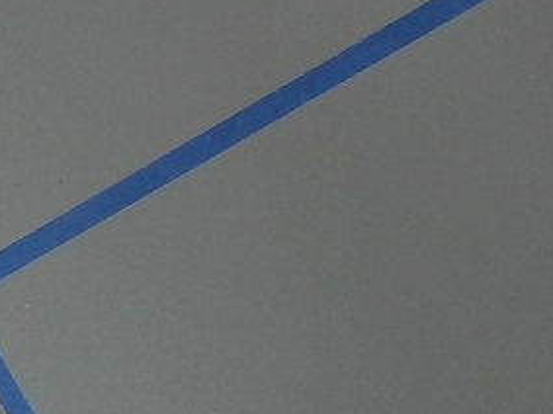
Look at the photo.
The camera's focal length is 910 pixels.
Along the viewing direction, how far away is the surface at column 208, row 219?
34.9 cm
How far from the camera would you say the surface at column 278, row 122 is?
34.1 cm
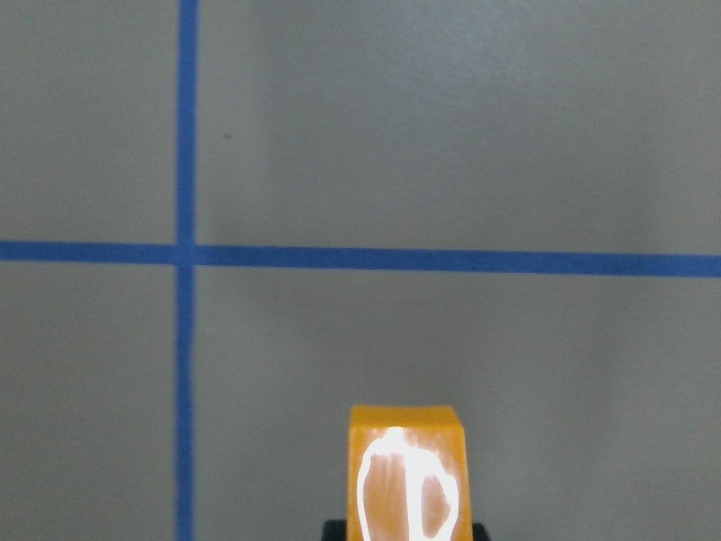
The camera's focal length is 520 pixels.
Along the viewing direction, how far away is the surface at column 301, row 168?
24.4 cm
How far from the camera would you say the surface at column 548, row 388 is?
23.4 cm
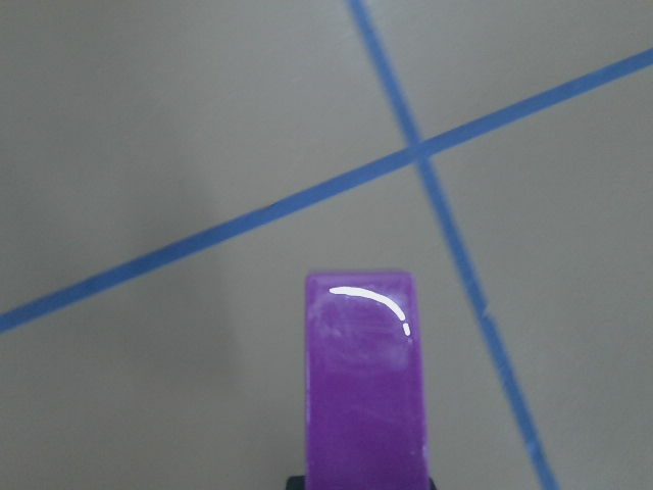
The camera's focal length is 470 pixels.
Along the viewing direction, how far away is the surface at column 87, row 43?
27.8 cm
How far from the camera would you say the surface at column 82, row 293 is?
26.9 cm
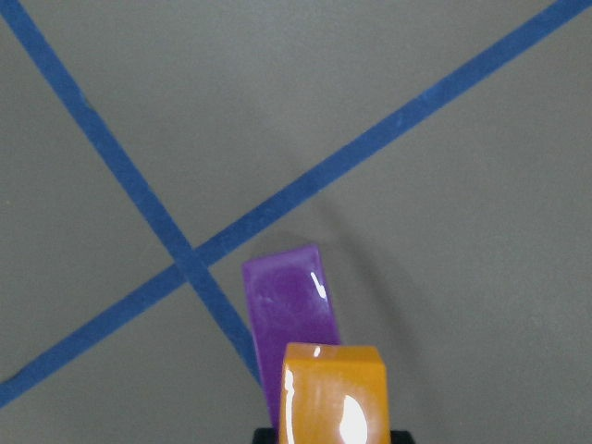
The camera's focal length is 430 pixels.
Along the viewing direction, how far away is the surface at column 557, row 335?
18.1 cm
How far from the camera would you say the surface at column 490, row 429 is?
18.3 cm
